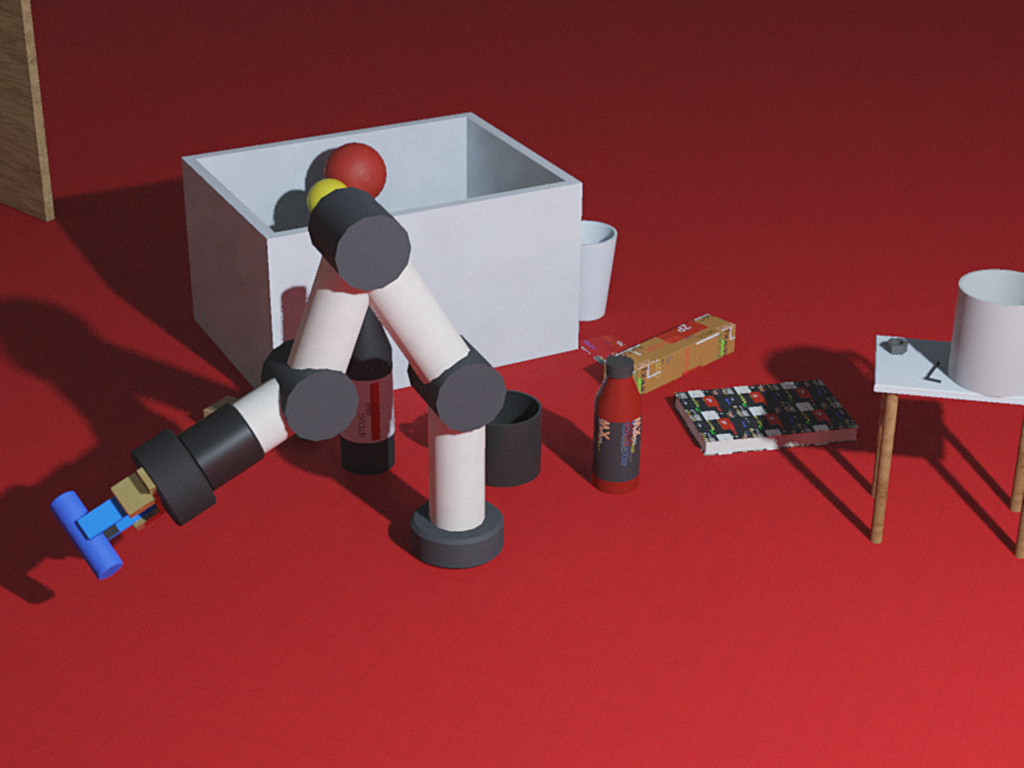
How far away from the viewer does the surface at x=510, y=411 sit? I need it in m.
2.01 m
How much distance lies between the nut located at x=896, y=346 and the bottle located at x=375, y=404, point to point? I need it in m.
0.55 m
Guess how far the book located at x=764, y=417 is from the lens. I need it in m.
2.07 m
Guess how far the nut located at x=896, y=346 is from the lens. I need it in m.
1.84 m
